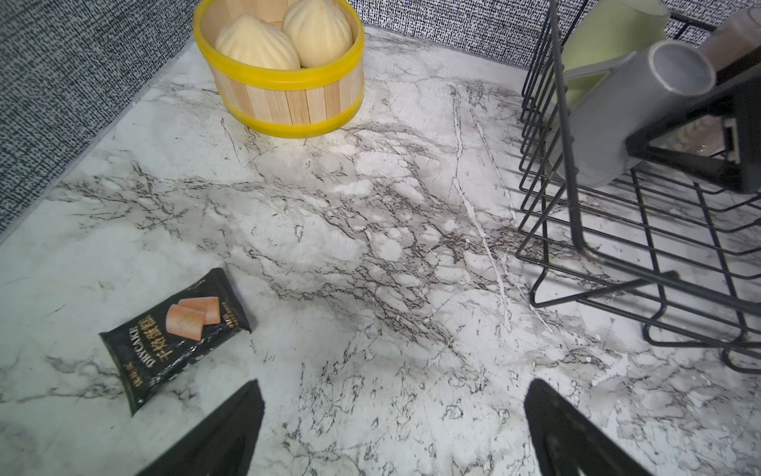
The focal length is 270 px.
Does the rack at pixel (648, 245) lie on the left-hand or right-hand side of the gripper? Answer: Right.
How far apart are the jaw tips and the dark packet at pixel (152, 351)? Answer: 16.4 cm.
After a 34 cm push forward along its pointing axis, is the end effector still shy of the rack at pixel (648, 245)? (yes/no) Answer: No.
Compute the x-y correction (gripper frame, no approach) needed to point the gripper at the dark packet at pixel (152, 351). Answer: 14.8 cm left / 4.3 cm down.
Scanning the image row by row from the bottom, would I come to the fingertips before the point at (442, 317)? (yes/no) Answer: Yes.
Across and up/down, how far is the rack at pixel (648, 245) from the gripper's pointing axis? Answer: 25.6 cm right / 3.2 cm down.
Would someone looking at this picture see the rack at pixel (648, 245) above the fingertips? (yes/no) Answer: Yes.
